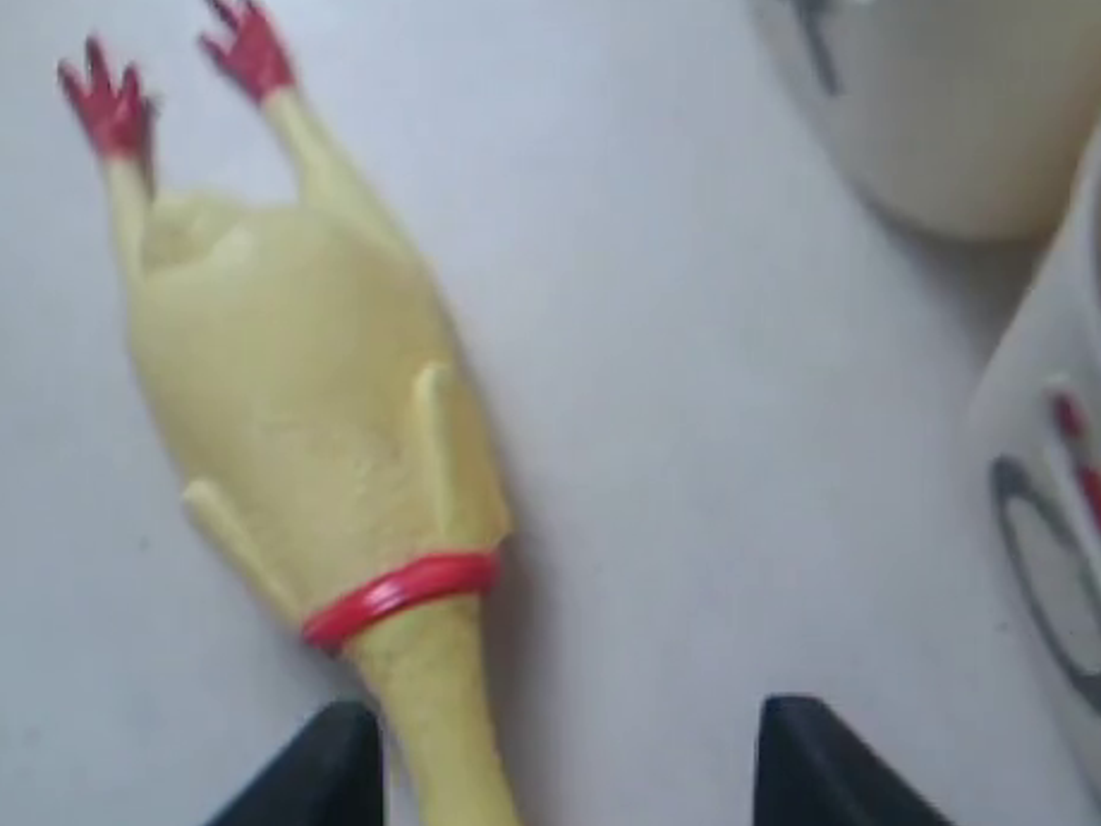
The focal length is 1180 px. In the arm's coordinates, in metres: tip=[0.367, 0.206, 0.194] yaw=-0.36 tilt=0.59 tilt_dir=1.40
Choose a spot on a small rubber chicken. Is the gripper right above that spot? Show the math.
Small rubber chicken: pixel (314, 405)
Spot straight below the gripper: (648, 752)
Gap right in the image ~ -0.081 m
Gap up in the image ~ 0.084 m
Image right, in the arm's axes = (cos(yaw), sin(yaw)) = (cos(-0.36), sin(-0.36)) = (0.936, -0.352)
Image up, in the arm's axes = (-sin(yaw), cos(yaw)) = (0.352, 0.936)
Move = gap right * image right + gap up * image up = -0.081 * (0.936, -0.352) + 0.084 * (0.352, 0.936) = (-0.046, 0.107) m
Goal = tip + move = (0.367, 0.206) + (-0.046, 0.107) = (0.321, 0.313) m
Distance to move = sqrt((-0.046)**2 + 0.107**2) = 0.116 m
Lined up (within 0.02 m)? 0.116 >= 0.02, so no
